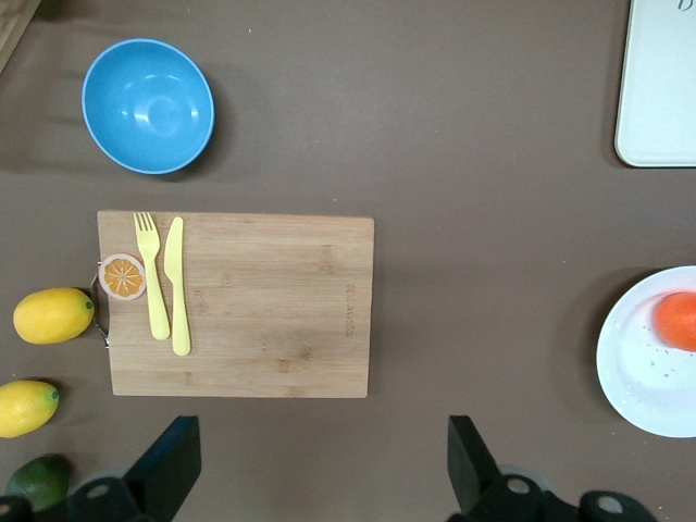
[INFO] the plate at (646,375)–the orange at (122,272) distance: 70 centimetres.
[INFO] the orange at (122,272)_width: 5 centimetres.
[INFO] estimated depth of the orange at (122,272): 50 centimetres.
